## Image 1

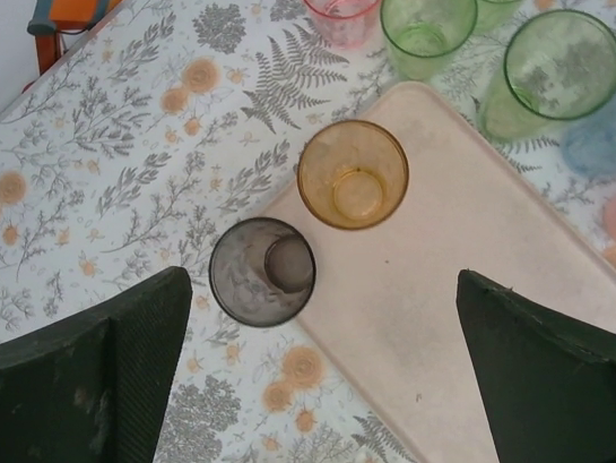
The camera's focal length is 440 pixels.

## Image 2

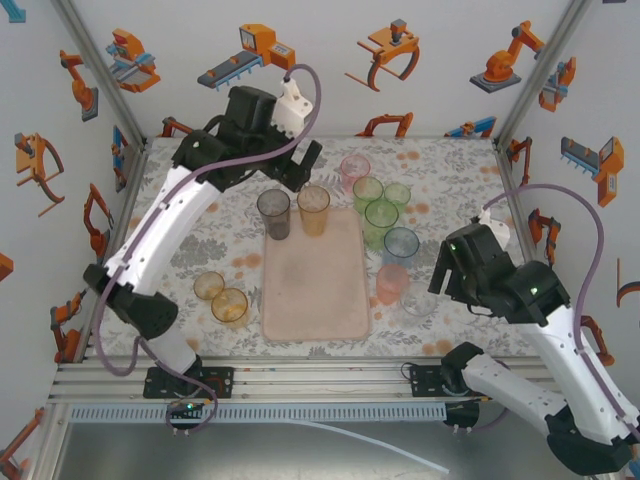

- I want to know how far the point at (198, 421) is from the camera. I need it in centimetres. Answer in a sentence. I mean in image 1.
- In camera coordinates, the point at (198, 421) has a depth of 48.6 cm.
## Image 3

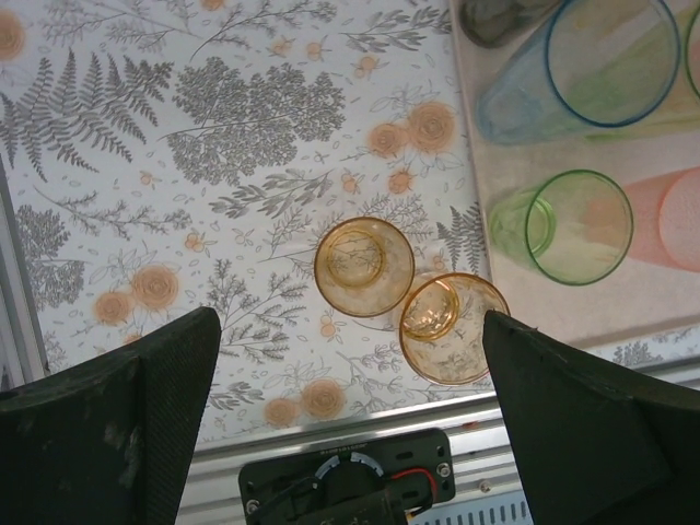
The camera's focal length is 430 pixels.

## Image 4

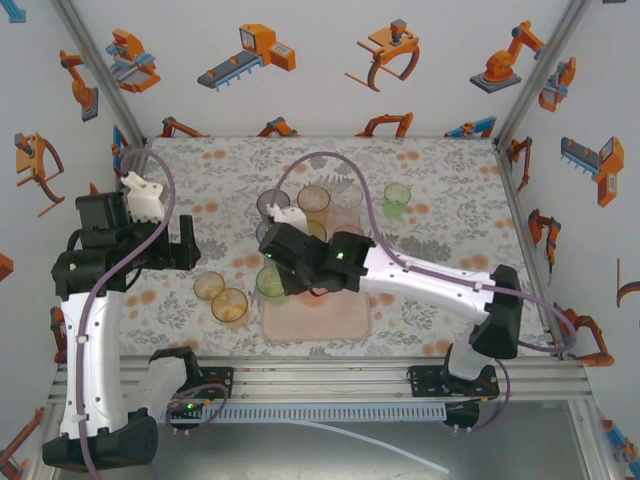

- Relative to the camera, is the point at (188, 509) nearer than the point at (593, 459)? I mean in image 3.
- No.
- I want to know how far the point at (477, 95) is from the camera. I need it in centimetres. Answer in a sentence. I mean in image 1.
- The camera sees the point at (477, 95) at a depth of 45.6 cm.
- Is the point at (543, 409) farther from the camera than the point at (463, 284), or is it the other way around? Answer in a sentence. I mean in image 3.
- In terms of distance to the camera, between the point at (543, 409) and the point at (463, 284) the larger belongs to the point at (463, 284).
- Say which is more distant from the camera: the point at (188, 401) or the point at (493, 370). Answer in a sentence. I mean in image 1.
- As for the point at (188, 401) and the point at (493, 370), the farther away is the point at (188, 401).
